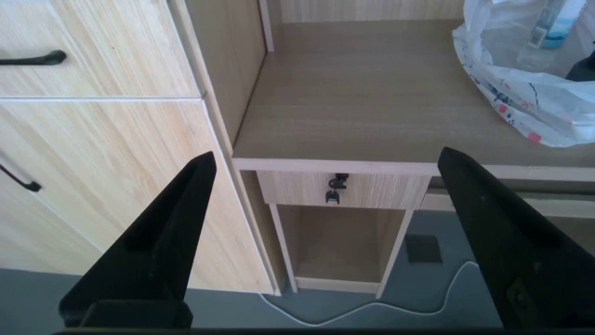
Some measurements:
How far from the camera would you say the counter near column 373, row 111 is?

roughly 49.6 cm

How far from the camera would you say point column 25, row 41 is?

roughly 33.4 cm

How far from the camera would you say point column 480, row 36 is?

roughly 47.7 cm

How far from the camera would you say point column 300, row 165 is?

roughly 44.3 cm

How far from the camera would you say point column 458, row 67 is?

roughly 55.7 cm

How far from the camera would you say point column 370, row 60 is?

roughly 58.5 cm

